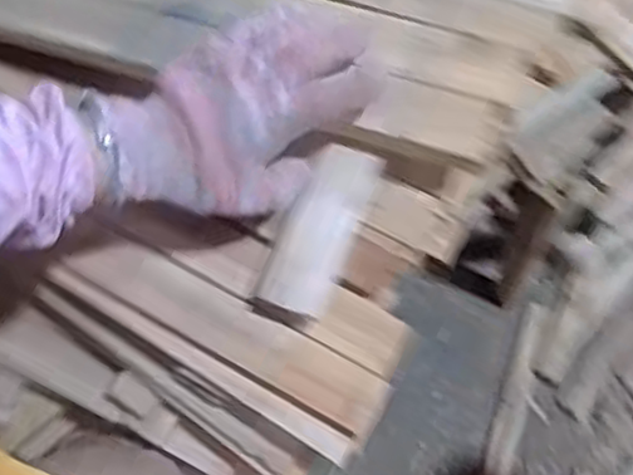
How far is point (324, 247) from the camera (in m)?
0.56
